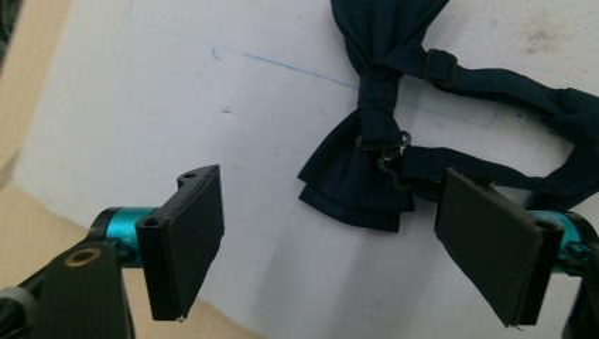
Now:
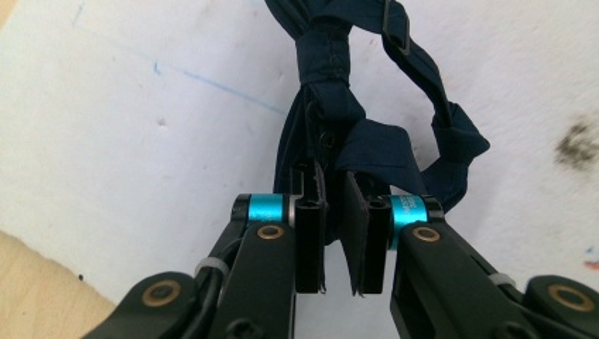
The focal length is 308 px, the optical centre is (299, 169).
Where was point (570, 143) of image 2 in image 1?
out of view
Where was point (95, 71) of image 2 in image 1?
[152, 63]
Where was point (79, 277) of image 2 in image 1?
hidden
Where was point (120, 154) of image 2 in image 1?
[187, 147]
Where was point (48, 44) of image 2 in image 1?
[105, 41]
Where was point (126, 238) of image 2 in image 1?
hidden
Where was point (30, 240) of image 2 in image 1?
hidden
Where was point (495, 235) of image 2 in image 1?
out of view
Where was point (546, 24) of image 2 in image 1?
out of view
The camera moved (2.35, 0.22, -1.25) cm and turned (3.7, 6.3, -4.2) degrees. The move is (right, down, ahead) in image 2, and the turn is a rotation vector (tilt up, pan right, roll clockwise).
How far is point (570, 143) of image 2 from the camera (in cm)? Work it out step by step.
In image 1: out of view, so can't triangulate
Estimated depth ≈ 14.9 cm
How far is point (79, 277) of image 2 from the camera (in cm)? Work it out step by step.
In image 1: hidden, so can't triangulate
Estimated depth ≈ 17.8 cm
